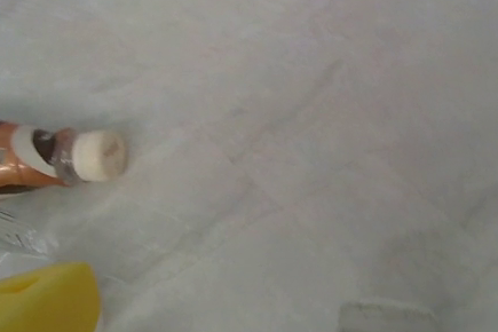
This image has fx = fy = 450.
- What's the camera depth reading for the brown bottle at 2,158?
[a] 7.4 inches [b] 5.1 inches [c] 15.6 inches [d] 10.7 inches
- d
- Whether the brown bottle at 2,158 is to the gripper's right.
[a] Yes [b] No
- b
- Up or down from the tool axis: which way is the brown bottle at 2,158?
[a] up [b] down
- b
